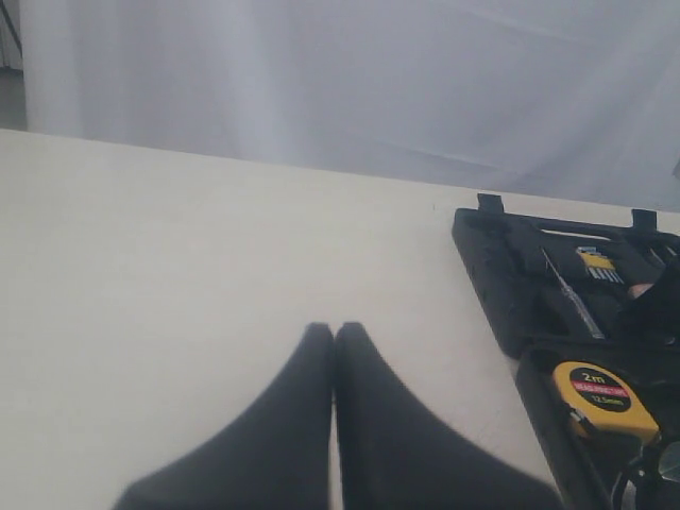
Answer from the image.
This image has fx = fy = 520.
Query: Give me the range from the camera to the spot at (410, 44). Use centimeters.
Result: 97.4 centimeters.
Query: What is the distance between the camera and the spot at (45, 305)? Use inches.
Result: 15.2 inches.
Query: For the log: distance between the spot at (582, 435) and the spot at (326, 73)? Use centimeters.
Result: 78.6 centimeters.
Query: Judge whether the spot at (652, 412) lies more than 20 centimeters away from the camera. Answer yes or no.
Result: Yes.
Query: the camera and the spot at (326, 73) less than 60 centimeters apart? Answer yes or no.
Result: No.
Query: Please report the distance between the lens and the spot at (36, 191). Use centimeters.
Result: 52.1 centimeters.
